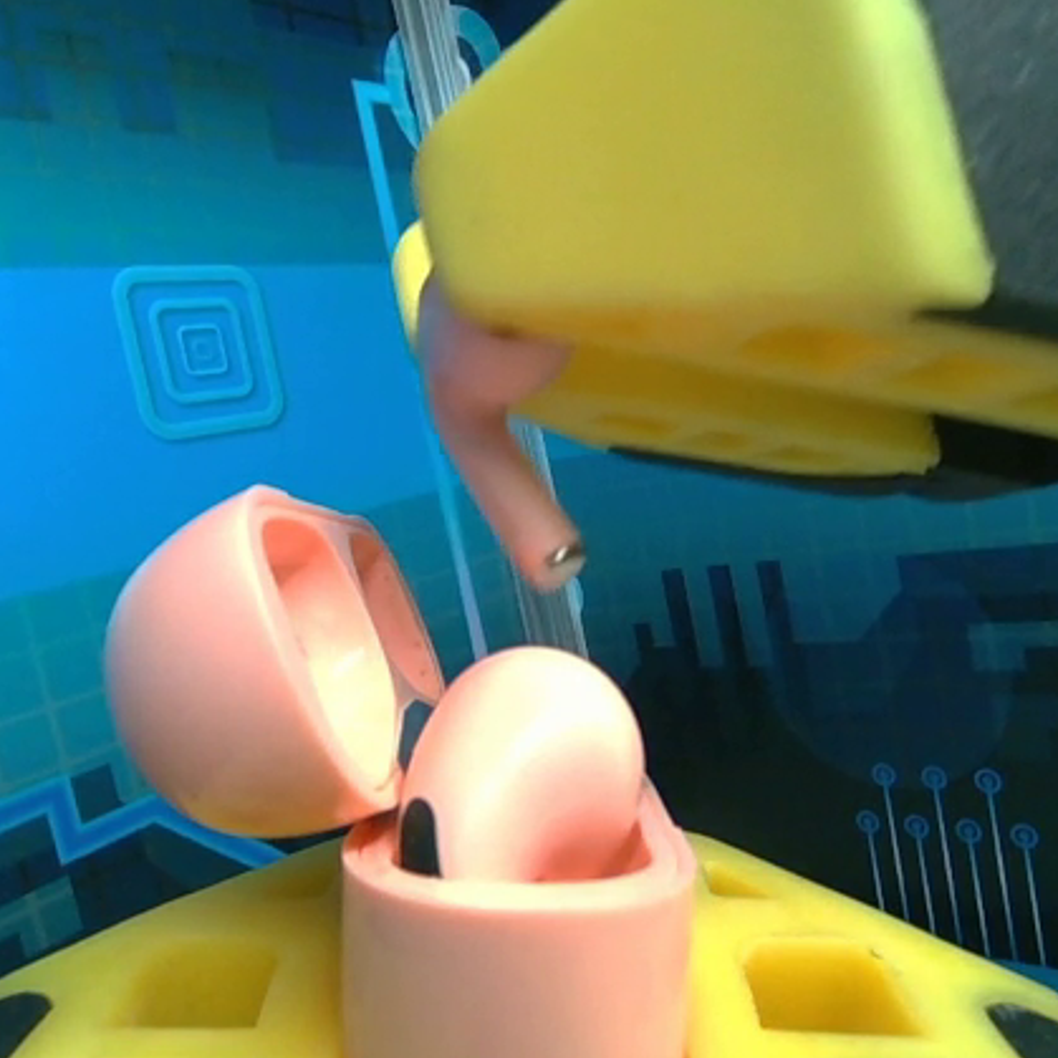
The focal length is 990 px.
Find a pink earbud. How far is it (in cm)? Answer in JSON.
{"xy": [526, 776], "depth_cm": 5.9}
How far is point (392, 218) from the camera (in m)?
0.816
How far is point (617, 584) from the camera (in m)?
0.850
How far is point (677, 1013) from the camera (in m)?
0.054
